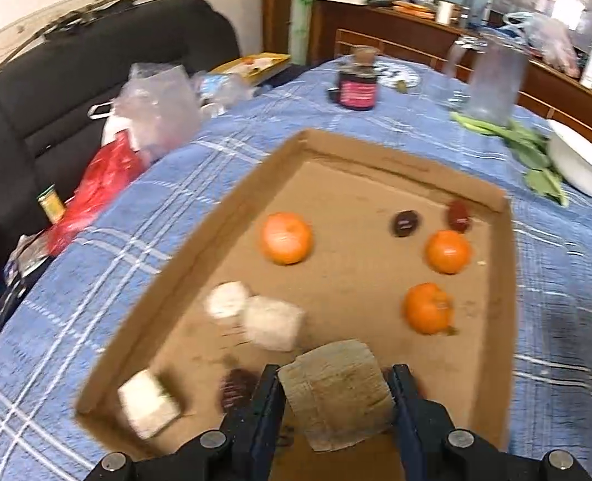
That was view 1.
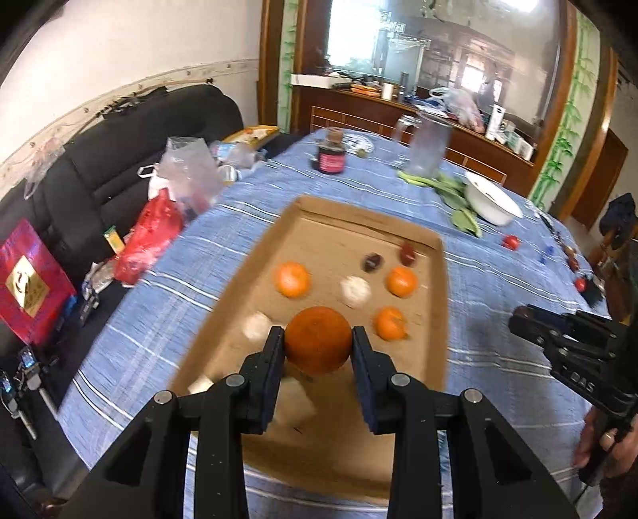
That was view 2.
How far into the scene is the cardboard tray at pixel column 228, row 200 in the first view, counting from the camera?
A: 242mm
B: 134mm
A

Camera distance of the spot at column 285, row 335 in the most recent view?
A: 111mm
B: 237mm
A

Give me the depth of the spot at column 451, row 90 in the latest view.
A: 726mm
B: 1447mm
A

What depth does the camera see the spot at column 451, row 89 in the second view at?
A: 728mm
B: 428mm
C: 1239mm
A

